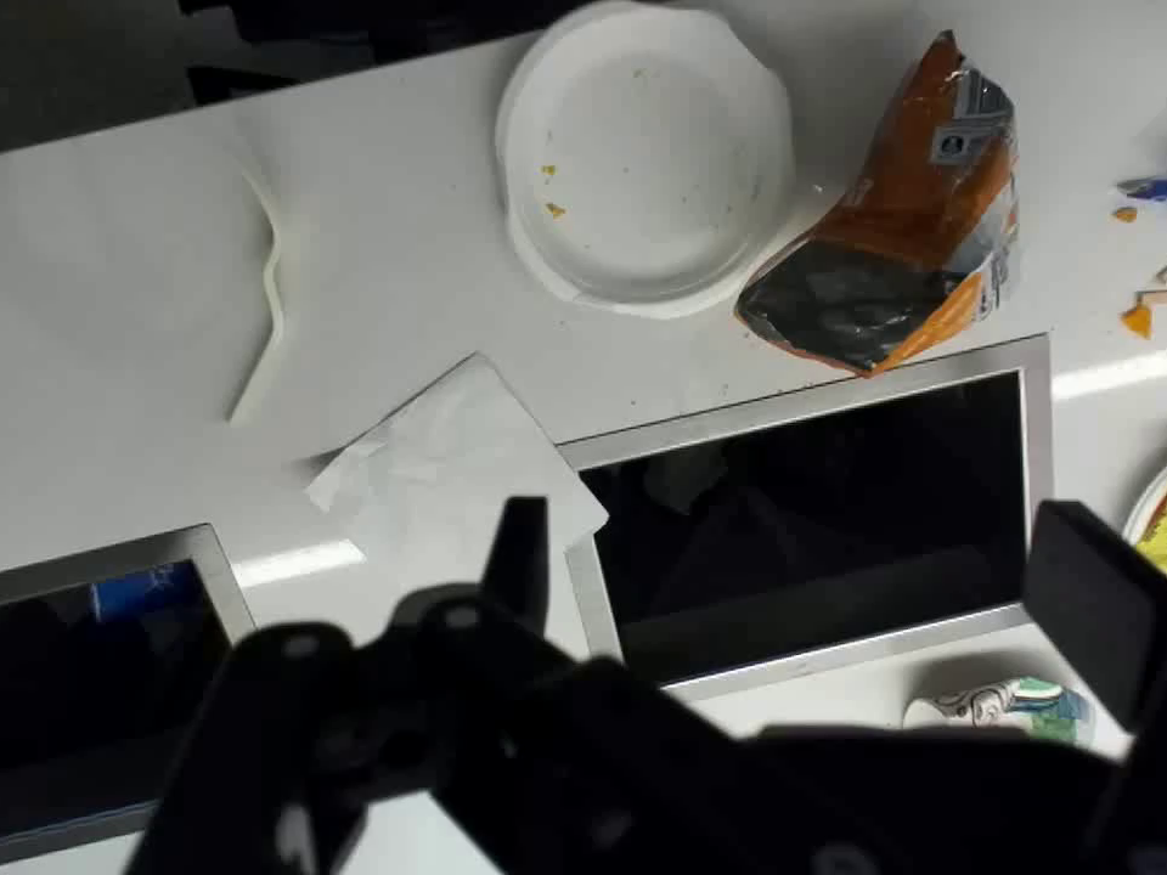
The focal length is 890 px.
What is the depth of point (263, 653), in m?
0.106
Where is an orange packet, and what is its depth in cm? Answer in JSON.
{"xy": [908, 214], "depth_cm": 35.3}
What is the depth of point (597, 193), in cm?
44.3
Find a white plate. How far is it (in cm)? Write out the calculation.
Location: (659, 158)
Edge pixels: (504, 211), (789, 104)
Apparent size = √((789 - 504)² + (211 - 104)²) = 304 px
Physical size ≈ 14.6 cm
Depth = focal length × physical size / apparent size = 890 × 14.6 / 304 = 42.7 cm
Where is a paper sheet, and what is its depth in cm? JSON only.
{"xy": [452, 463], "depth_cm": 48.6}
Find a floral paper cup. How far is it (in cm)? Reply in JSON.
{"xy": [1032, 706], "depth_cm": 54.2}
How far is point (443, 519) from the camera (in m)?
0.497
